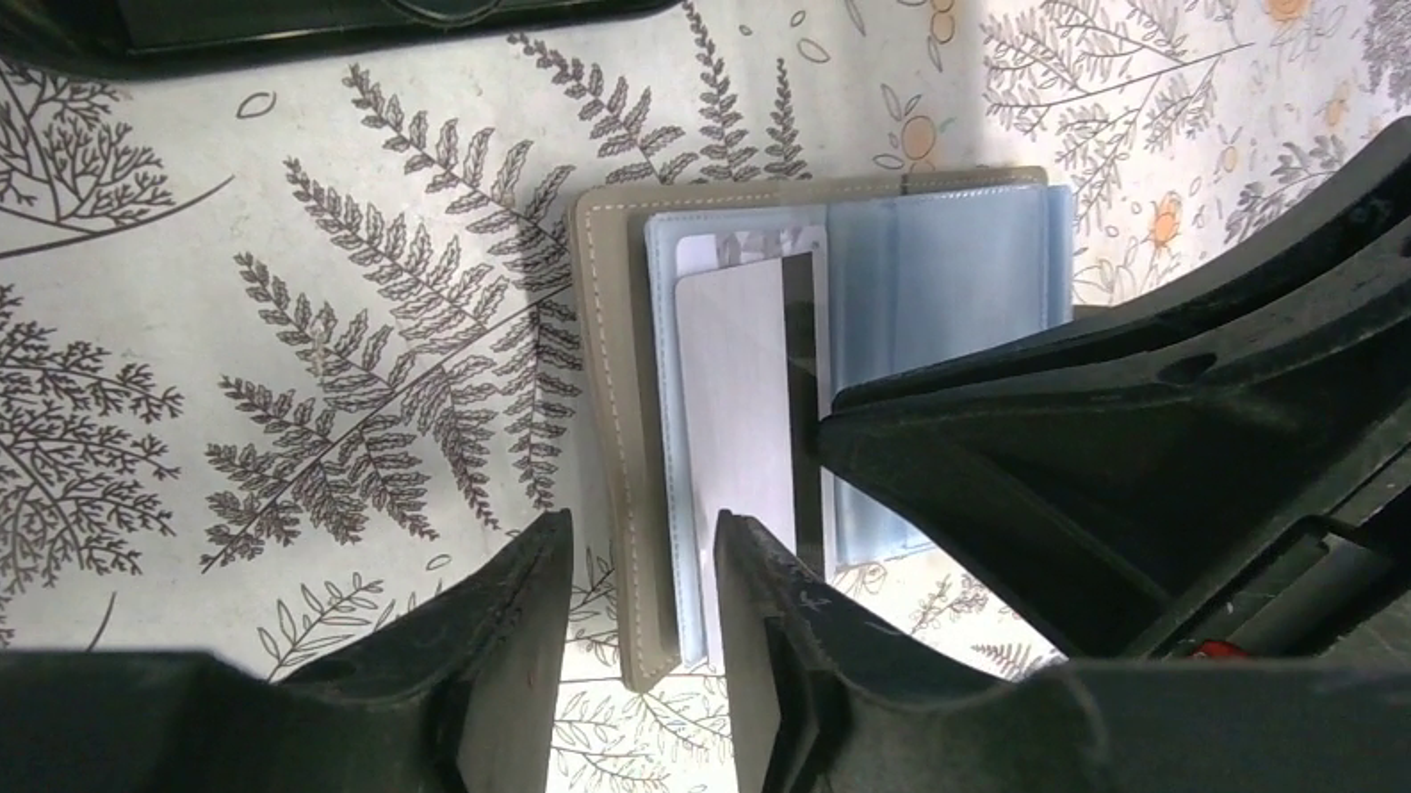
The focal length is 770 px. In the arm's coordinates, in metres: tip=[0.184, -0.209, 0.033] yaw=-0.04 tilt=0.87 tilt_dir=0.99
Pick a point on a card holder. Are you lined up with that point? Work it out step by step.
Card holder: at (946, 259)
Spot straight below the gripper: (616, 517)
Offset right in the picture ≈ 0.091 m
Offset up in the picture ≈ 0.056 m
Picture right, in the arm's axes = (cos(yaw), sin(yaw)) = (cos(-0.04), sin(-0.04)) = (0.999, -0.040)
Picture up, in the arm's axes = (-sin(yaw), cos(yaw)) = (0.040, 0.999)
Move = offset right × picture right + offset up × picture up = 0.091 × (0.999, -0.040) + 0.056 × (0.040, 0.999) = (0.093, 0.052) m
Goal = tip + move = (0.184, -0.209) + (0.093, 0.052) = (0.277, -0.157) m
Distance to move = √(0.093² + 0.052²) = 0.107 m
Lined up (within 0.02 m)? 0.107 ≥ 0.02, so no
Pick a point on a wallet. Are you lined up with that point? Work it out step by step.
Wallet: at (610, 212)
Spot straight below the gripper: (616, 517)
Offset right in the picture ≈ 0.000 m
Offset up in the picture ≈ 0.061 m
Picture right, in the arm's axes = (cos(yaw), sin(yaw)) = (cos(-0.04), sin(-0.04)) = (0.999, -0.040)
Picture up, in the arm's axes = (-sin(yaw), cos(yaw)) = (0.040, 0.999)
Move = offset right × picture right + offset up × picture up = 0.000 × (0.999, -0.040) + 0.061 × (0.040, 0.999) = (0.002, 0.061) m
Goal = tip + move = (0.184, -0.209) + (0.002, 0.061) = (0.186, -0.148) m
Distance to move = √(0.002² + 0.061²) = 0.061 m
Lined up (within 0.02 m)? 0.061 ≥ 0.02, so no
